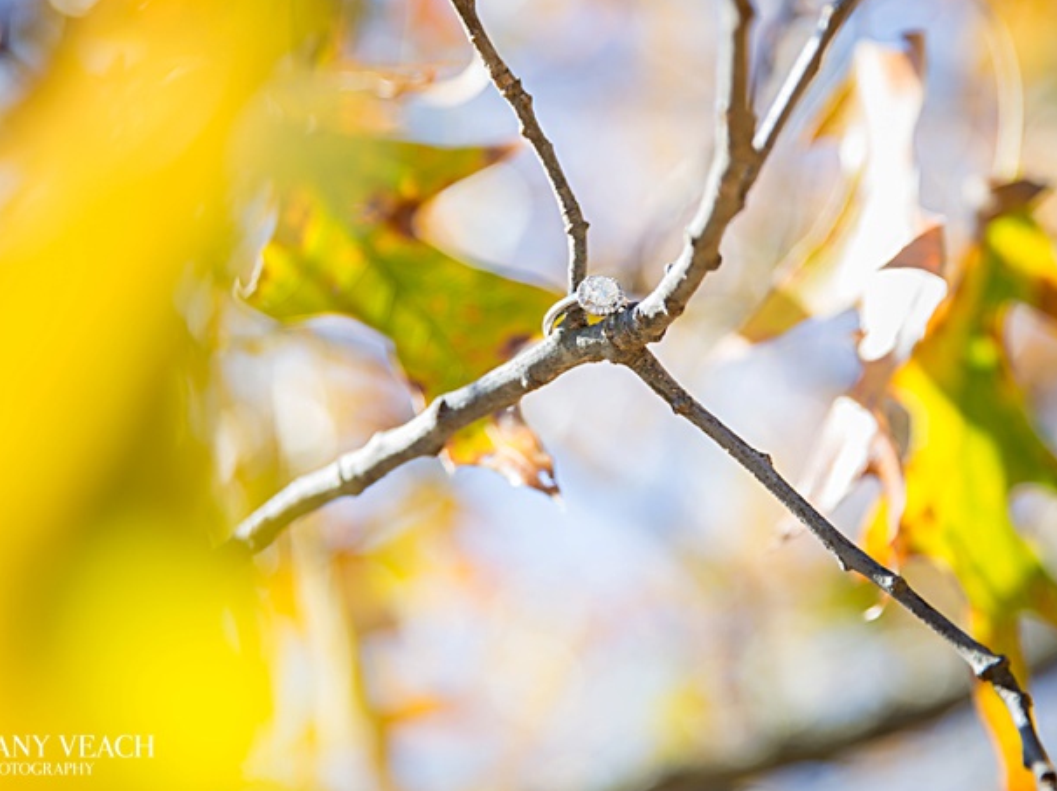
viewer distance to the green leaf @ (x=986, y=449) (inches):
12
